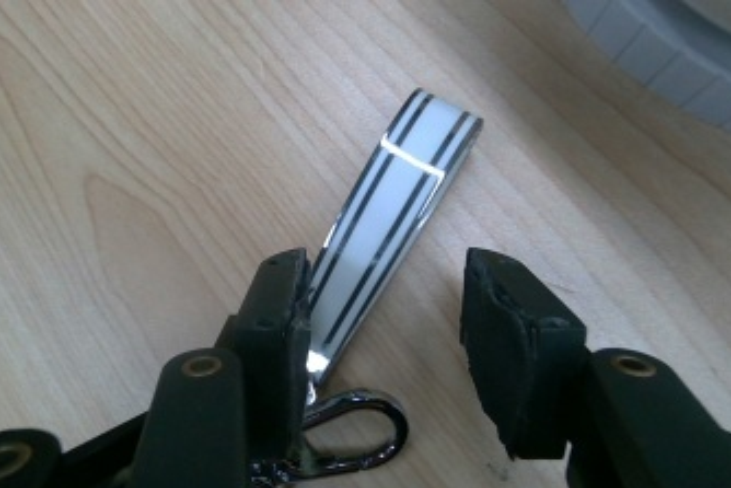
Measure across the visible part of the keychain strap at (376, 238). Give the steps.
Actual size ≈ 1.6 cm
Edges: (339, 216), (403, 254)
Size in pixels = sqrt((403 - 339)^2 + (254 - 216)^2) = 74 px
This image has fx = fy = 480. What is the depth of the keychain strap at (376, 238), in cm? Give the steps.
Distance from the camera = focal length * actual size / size in pixels = 480 * 1.6 / 74 = 10.4 cm
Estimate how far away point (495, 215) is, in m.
0.120
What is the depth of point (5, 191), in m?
0.135
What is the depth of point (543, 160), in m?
0.121
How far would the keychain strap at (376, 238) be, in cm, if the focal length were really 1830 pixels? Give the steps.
Distance from the camera = focal length * actual size / size in pixels = 1830 * 1.6 / 74 = 39.6 cm
